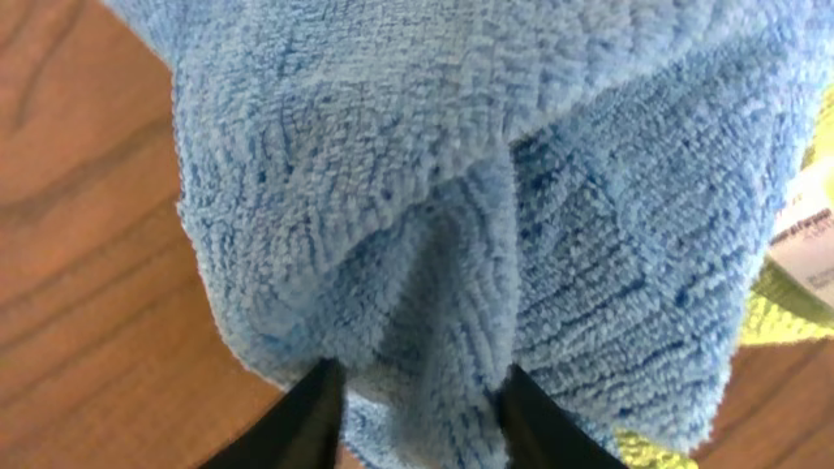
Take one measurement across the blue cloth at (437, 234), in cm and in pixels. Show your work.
True span ~ 12.2 cm
Edges: (189, 234), (769, 234)
Span in pixels = 769 - 189 = 580 px
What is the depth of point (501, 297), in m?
0.08
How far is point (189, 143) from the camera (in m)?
0.09
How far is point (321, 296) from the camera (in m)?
0.09
